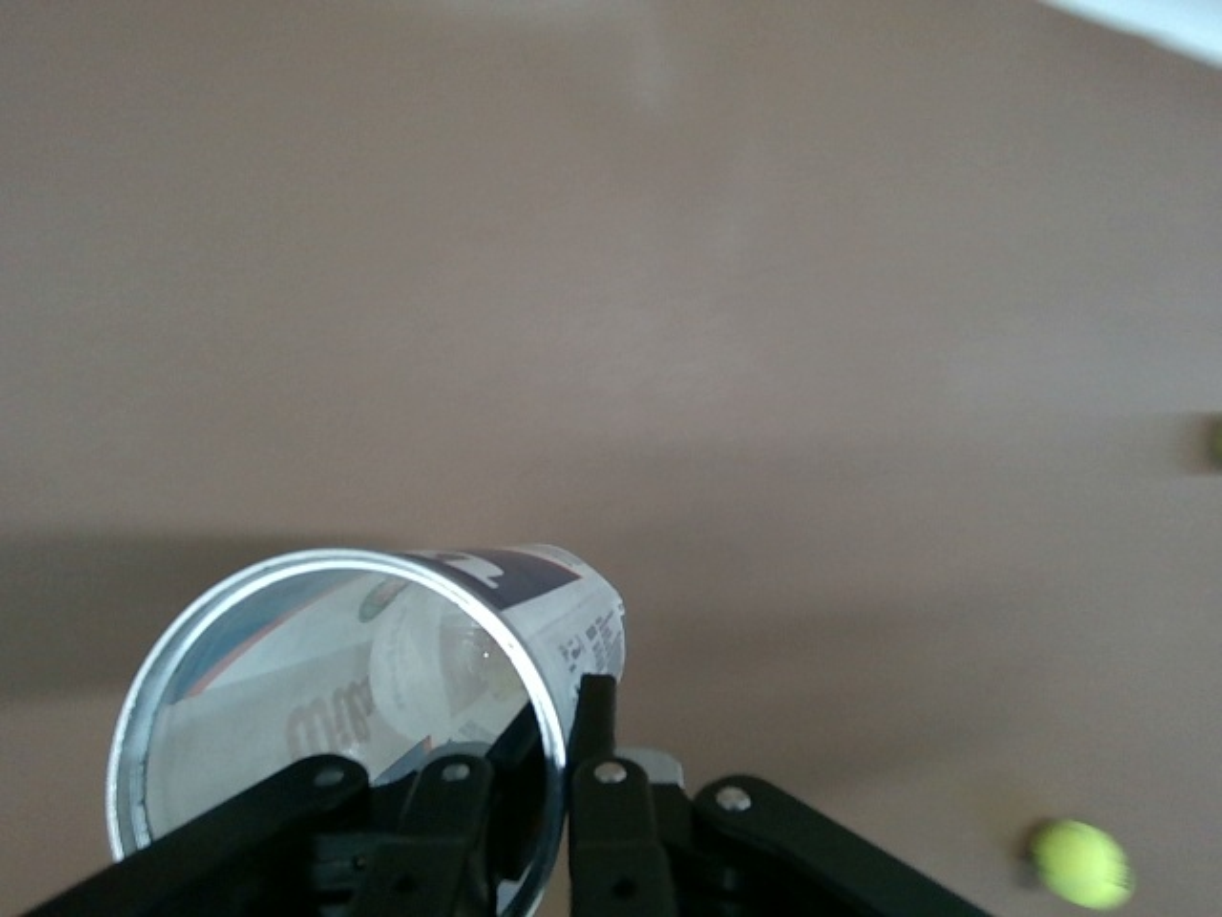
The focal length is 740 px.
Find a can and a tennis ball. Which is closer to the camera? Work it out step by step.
Can: pixel (375, 658), depth: about 20.4 cm
Tennis ball: pixel (1079, 860), depth: about 64.4 cm
Compare the depths: 20.4 < 64.4
Answer: can
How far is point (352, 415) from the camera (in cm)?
41.2
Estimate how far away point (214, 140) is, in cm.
37.4
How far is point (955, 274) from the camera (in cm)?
58.8
